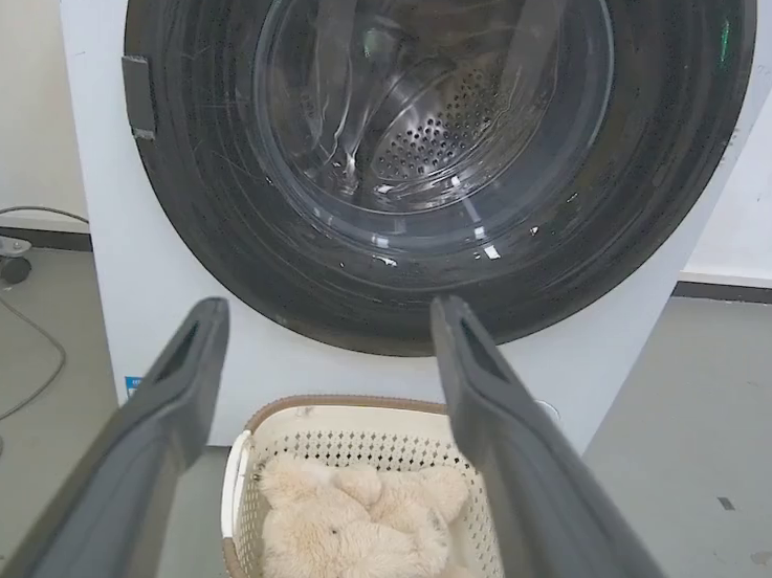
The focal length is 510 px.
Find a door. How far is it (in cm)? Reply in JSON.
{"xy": [439, 106], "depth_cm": 47.9}
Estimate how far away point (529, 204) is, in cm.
50.6
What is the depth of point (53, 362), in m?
0.798
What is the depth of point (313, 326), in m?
0.509
